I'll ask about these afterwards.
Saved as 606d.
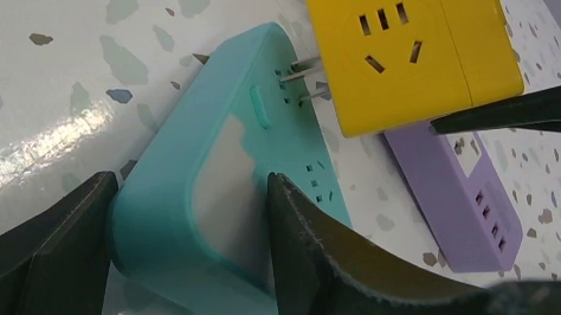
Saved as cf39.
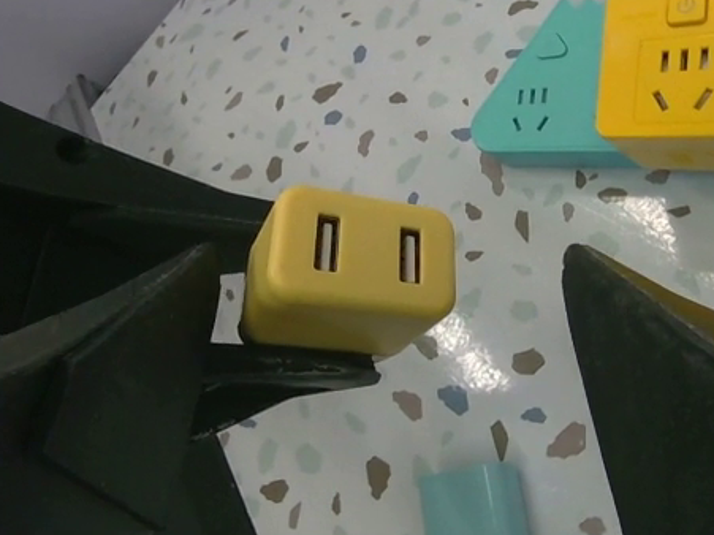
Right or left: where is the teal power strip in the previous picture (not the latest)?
Left.
